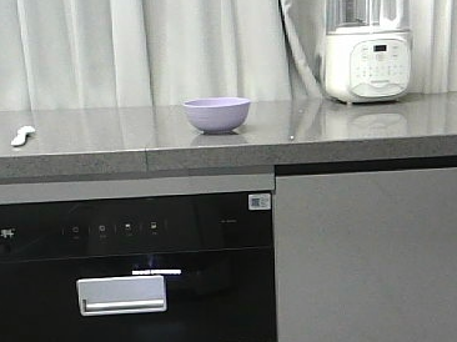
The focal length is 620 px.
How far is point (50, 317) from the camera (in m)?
1.206
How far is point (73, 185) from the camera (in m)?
1.118
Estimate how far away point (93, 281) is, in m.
1.186
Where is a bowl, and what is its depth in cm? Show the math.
Position in the image: (217, 114)
Edge pixels: (186, 115), (246, 115)
Size in pixels = 246 - 186 = 60 px
Real size ≈ 11.4 cm
Depth = focal length · real size / size in pixels = 620 · 11.4 / 60 = 117.8 cm
